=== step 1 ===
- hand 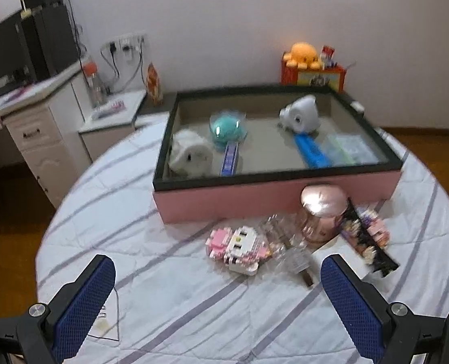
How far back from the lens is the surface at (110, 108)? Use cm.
115.8 cm
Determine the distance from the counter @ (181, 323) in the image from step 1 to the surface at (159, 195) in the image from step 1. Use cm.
12.5 cm
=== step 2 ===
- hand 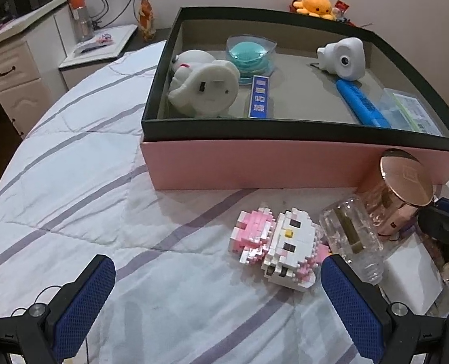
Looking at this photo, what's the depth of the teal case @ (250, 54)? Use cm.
22.7 cm
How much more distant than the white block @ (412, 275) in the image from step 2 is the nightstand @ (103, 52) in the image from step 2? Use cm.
75.7 cm
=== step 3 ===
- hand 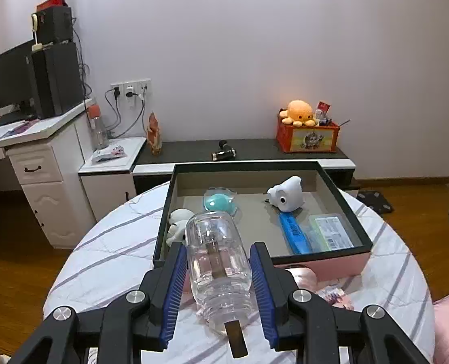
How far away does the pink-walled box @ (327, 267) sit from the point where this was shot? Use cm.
28.7 cm
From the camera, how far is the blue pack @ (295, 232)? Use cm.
36.0 cm
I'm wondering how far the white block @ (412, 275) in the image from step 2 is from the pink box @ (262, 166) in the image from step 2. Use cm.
12.3 cm
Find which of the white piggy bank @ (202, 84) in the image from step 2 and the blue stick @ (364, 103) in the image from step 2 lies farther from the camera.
the blue stick
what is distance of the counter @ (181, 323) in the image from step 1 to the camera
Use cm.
18.3 cm
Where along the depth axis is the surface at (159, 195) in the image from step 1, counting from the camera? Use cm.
24.3 cm
